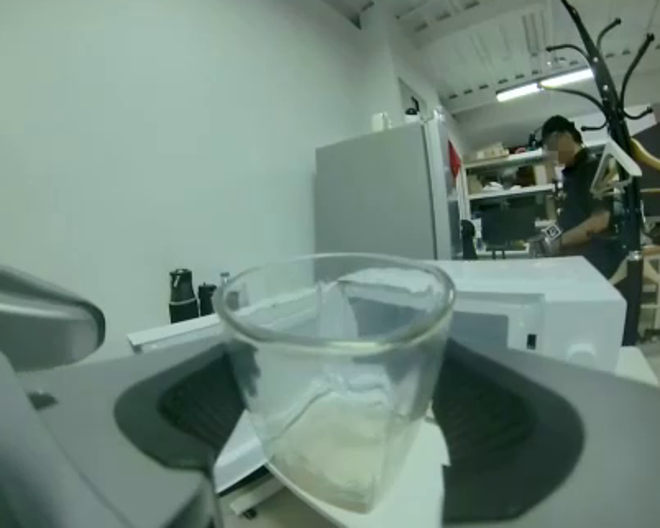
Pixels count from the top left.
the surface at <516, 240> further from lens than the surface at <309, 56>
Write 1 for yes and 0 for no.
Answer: 1
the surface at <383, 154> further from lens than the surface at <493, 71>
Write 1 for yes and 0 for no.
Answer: 0
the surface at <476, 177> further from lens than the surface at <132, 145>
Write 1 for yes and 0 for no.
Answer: 1
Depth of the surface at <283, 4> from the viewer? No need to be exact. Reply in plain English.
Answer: 0.89 meters or so.
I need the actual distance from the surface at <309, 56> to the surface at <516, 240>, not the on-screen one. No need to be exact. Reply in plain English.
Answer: Estimated: 2.74 meters.
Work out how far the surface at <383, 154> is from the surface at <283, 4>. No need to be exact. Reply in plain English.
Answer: ~1.11 meters
